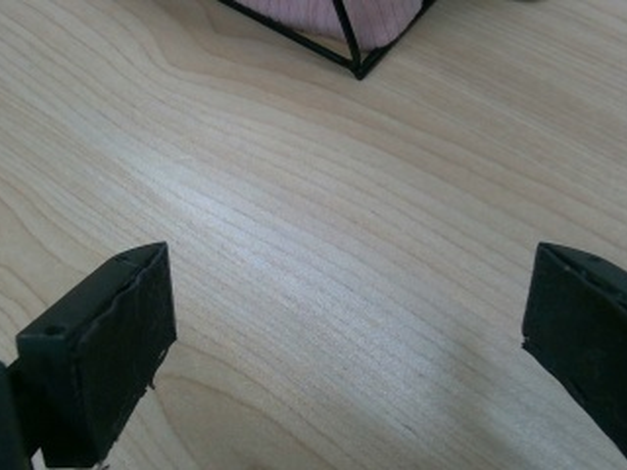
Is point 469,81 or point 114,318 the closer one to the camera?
point 114,318

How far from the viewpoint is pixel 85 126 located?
0.17 meters

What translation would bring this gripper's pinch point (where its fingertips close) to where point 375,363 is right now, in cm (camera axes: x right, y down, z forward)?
(0.9, 3.1, 1.1)

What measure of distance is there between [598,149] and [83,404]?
0.552ft

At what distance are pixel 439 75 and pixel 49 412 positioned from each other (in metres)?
0.16

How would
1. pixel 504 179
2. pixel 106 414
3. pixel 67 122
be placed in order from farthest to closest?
pixel 67 122 → pixel 504 179 → pixel 106 414

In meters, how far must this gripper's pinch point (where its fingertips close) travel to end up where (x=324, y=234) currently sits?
0.03

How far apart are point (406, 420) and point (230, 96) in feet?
0.43

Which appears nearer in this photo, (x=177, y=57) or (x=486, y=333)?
(x=486, y=333)

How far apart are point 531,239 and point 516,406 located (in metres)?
0.05

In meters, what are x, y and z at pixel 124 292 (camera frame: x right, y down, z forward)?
(-0.032, 0.010, 0.073)

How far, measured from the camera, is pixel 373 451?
0.12 m

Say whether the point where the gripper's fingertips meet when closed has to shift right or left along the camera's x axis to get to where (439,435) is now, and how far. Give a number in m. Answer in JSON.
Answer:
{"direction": "right", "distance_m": 0.026}

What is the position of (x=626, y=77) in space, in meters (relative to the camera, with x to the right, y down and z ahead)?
(0.119, -0.060, 0.160)

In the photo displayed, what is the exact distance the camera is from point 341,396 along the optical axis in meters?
0.12

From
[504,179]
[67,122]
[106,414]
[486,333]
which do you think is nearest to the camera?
[106,414]

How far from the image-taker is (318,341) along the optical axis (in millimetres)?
127

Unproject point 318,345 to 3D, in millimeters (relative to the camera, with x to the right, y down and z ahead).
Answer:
(1, 33, 127)

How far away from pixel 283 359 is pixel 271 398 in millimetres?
11

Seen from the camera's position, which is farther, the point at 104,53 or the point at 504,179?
the point at 104,53

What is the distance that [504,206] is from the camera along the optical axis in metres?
0.14

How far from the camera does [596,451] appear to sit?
0.11 m

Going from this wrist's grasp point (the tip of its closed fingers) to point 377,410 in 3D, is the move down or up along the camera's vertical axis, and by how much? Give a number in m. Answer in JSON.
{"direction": "down", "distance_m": 0.043}

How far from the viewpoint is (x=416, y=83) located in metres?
0.17

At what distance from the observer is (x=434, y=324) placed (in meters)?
0.13

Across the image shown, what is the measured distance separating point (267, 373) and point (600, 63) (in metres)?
0.17

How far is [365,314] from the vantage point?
0.426 feet
